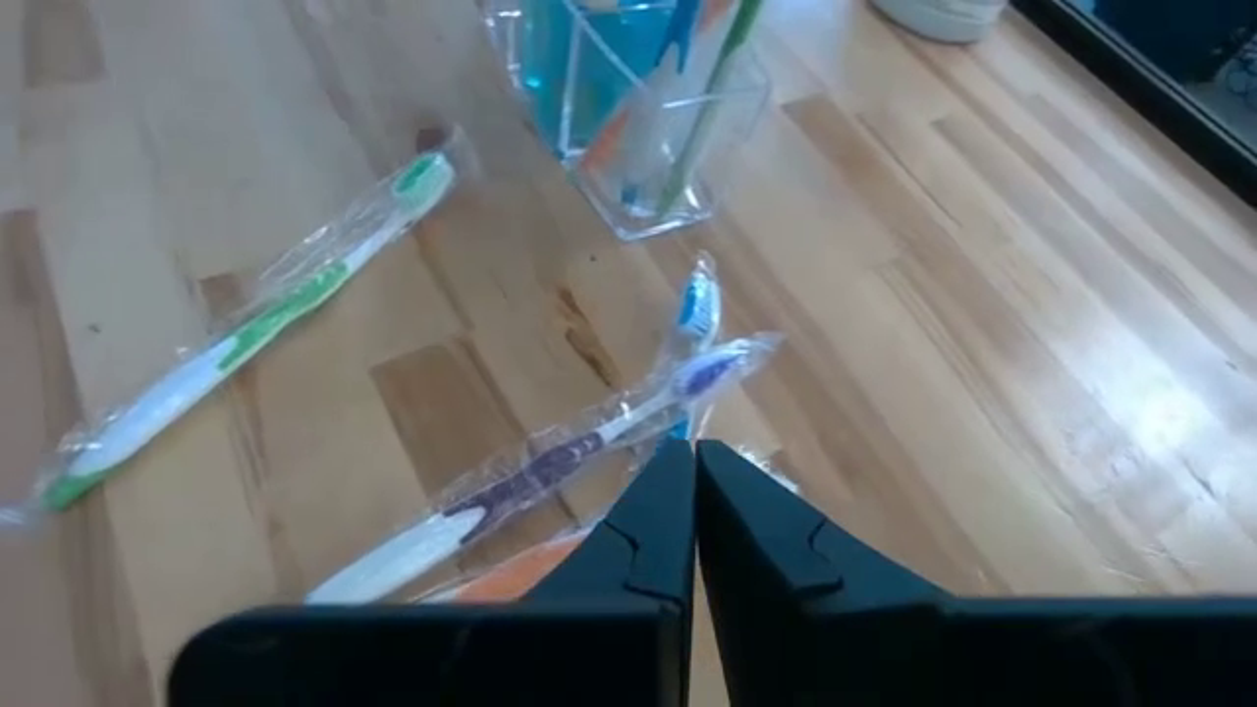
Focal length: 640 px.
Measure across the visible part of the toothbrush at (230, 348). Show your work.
Actual size ≈ 17.9 cm
Edge pixels: (48, 508), (446, 160)
Size in pixels = √((446 - 48)² + (508 - 160)²) = 529 px
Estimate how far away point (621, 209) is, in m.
0.30
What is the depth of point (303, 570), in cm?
19.6
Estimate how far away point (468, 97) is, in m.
0.32
